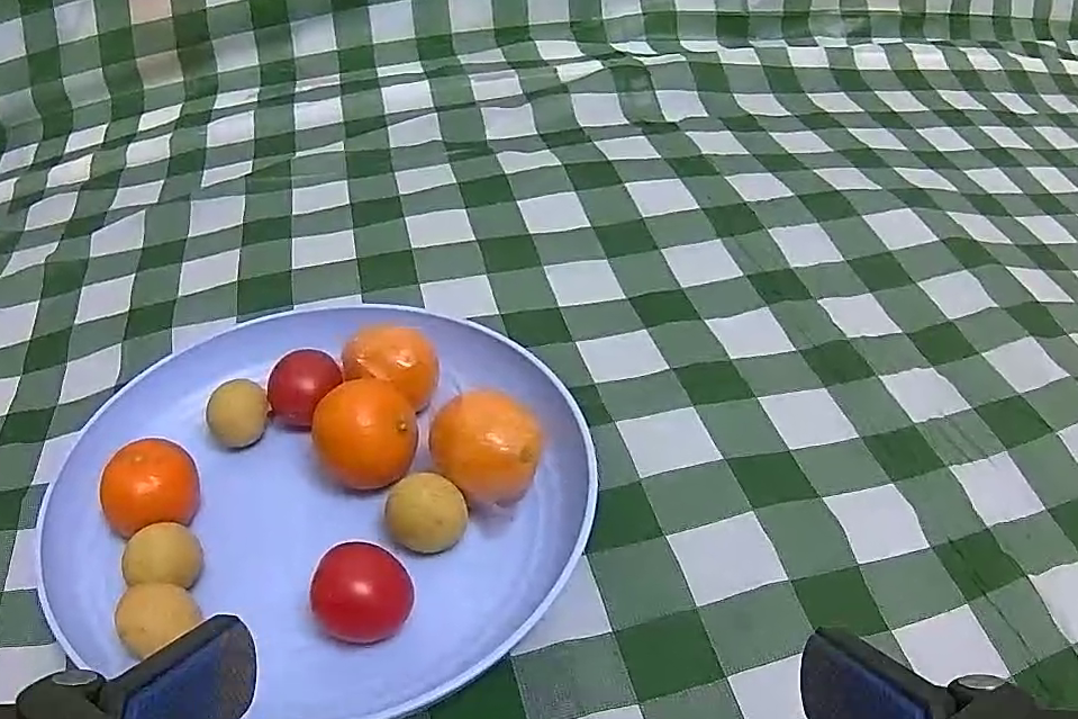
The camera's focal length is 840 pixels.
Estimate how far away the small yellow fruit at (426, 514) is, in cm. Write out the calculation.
Physical size ≈ 2.7 cm
Edges: (392, 488), (458, 538)
Size in pixels = √((458 − 392)² + (538 − 488)²) = 83 px
Depth = focal length × physical size ÷ size in pixels = 840 × 2.7 ÷ 83 = 27.3 cm
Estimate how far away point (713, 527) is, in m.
0.29
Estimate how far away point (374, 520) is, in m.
0.29
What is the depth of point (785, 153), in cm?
49.1
